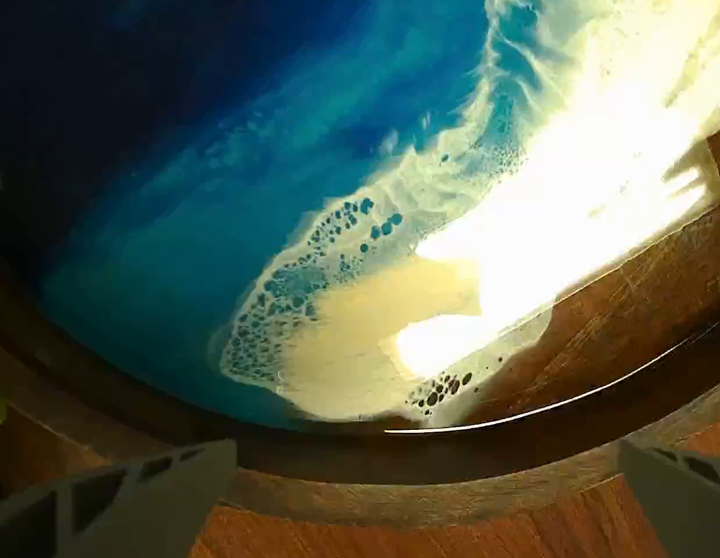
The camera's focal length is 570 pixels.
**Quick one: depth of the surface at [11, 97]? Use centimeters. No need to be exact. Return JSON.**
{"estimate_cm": 20}

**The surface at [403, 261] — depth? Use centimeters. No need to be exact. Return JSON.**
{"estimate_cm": 21}

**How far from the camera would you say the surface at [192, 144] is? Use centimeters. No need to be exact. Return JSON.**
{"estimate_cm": 20}

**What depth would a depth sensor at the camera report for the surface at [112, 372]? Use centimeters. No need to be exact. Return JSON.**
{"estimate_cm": 21}

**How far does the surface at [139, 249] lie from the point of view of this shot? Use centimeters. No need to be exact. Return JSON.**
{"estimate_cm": 21}

